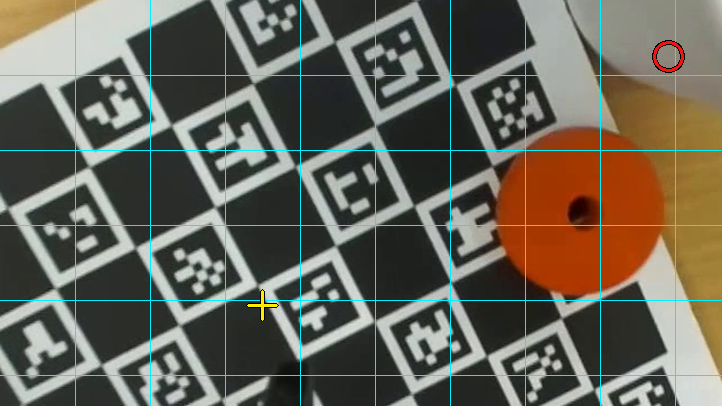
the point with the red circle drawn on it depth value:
12.3cm.
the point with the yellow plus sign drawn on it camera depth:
18.8cm.
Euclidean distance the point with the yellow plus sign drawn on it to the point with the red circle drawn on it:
10.4cm.
